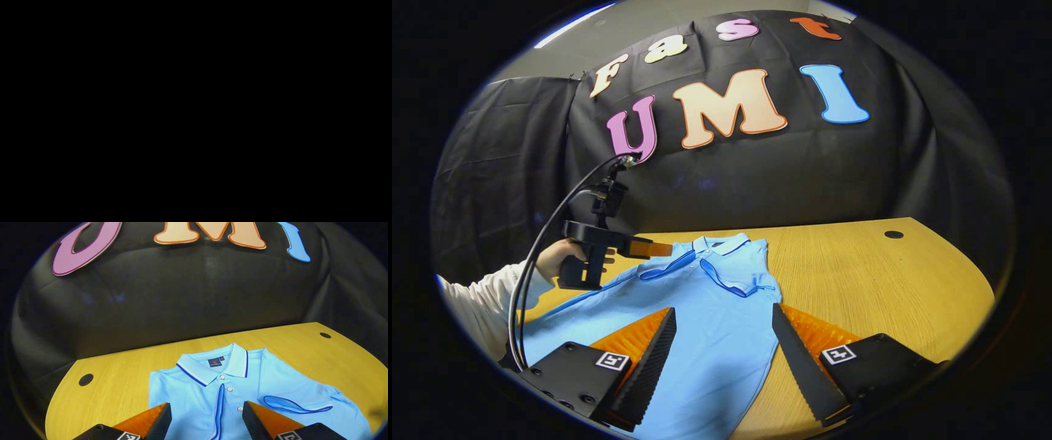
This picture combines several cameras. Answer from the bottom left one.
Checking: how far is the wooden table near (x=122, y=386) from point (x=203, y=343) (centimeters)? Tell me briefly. ~25.4 centimeters
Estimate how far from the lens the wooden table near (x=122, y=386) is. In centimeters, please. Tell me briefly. 24.2 centimeters.
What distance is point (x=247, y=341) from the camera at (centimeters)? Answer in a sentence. It's 37.3 centimeters away.
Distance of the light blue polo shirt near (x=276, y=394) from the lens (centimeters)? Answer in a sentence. The light blue polo shirt near (x=276, y=394) sits about 17.2 centimeters away.
